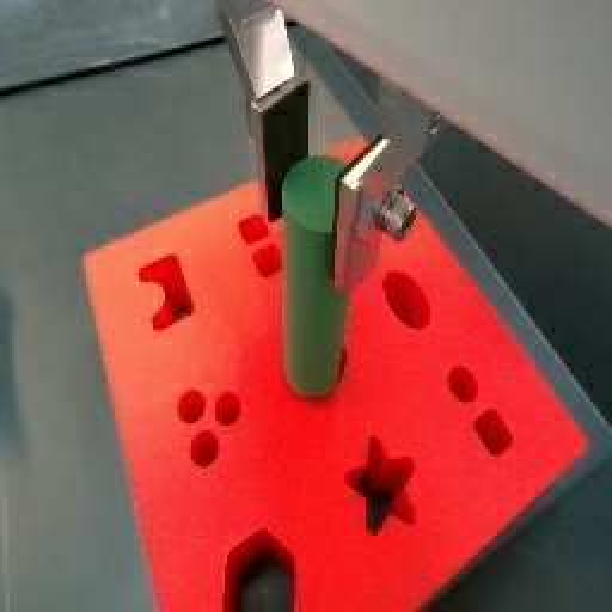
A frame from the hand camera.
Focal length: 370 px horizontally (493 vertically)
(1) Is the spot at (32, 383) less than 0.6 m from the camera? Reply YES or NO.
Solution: YES
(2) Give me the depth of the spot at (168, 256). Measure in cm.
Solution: 25.3
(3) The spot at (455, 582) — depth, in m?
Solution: 0.217
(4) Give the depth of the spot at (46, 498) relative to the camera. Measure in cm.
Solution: 22.9
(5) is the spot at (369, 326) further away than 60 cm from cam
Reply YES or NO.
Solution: NO
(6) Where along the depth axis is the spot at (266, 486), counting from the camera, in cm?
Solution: 19.0
